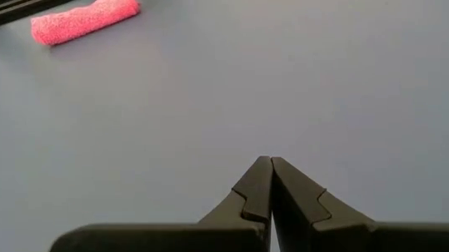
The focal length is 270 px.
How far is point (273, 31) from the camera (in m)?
0.306
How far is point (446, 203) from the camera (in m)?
0.137
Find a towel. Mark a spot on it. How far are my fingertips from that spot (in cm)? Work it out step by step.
Where the fingertips would meet: at (267, 168), depth ≈ 10.9 cm
Towel: at (57, 27), depth ≈ 40.1 cm
Forward = object depth − fingertip depth = 40.1 − 10.9 = 29.2 cm
Right of the fingertips ≈ -28.8 cm
Down from the fingertips ≈ -16.2 cm
Total distance = √(forward² + right² + down²) = √(29.2² + (-28.8)² + (-16.2)²) = 44.1 cm
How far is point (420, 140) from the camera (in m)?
0.166
